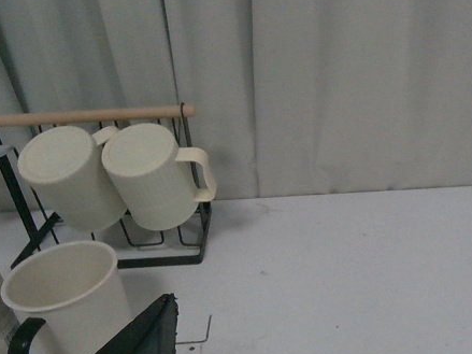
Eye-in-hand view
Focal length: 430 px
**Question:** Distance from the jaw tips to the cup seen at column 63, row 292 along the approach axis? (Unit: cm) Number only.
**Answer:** 24.7

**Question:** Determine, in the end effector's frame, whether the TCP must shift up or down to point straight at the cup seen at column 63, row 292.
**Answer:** down

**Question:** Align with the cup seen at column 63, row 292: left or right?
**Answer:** left

